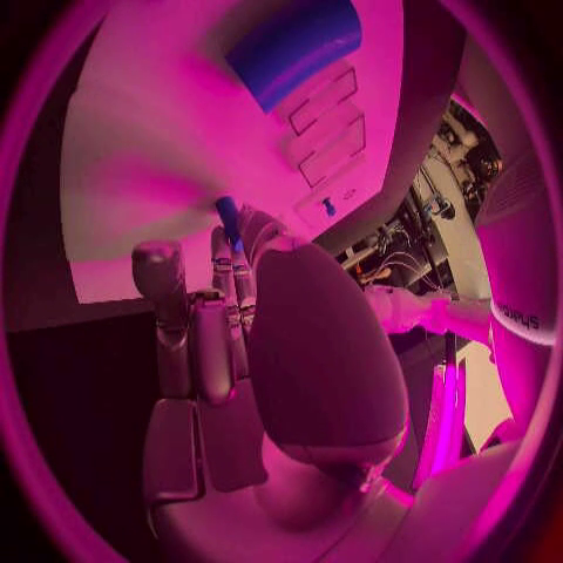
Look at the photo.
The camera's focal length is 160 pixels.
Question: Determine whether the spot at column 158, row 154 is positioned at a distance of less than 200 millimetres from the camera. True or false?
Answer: True

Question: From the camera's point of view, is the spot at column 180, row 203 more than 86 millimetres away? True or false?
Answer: True

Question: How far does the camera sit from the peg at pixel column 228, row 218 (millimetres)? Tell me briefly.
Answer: Roughly 124 millimetres from the viewpoint.

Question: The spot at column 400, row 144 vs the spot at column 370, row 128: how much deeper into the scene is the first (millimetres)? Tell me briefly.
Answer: Estimated 41 millimetres.

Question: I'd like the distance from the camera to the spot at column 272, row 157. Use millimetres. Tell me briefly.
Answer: Roughly 122 millimetres.

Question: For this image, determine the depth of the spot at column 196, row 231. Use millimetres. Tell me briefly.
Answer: That's 153 millimetres.

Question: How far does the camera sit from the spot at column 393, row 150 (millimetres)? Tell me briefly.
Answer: It's about 174 millimetres away.

